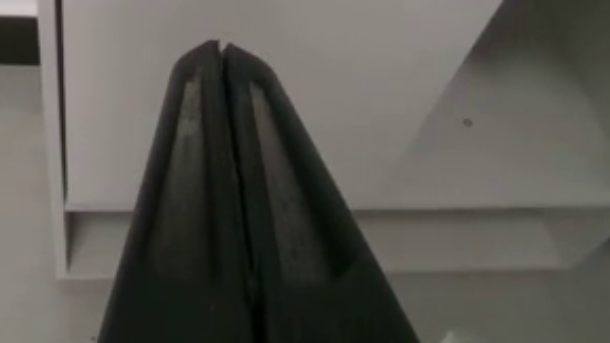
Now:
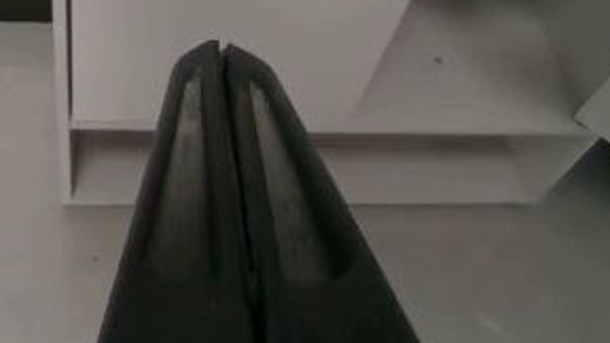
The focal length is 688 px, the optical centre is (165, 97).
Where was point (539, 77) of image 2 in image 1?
[580, 142]
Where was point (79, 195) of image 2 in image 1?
[75, 270]
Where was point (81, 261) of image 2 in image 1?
[75, 342]
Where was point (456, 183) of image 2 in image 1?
[484, 247]
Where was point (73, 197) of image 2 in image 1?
[68, 272]
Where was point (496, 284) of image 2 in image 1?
out of view
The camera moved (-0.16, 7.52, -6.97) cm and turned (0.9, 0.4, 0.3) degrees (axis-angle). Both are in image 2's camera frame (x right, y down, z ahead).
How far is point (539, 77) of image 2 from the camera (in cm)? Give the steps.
In image 1: (580, 142)
Lens distortion: too large to triangulate
Depth ≈ 74.3 cm
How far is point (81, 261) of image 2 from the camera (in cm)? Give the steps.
In image 1: (75, 342)
Lens distortion: small
With the camera's turn undone = (75, 342) rotated by (-0.9, -0.4, -0.3) degrees = (71, 355)
Shift in y = 355 - 261 = 94 px
Pixels from centre = 355 - 97 = 258 px
Depth = (focal length * move down - pixels from centre * move ahead) / shift = (688 * 7.52 - 258 * (-6.97)) / 94 = (5173.76 - (-1798.26)) / 94 = 6972.02 / 94 = 74.2 cm
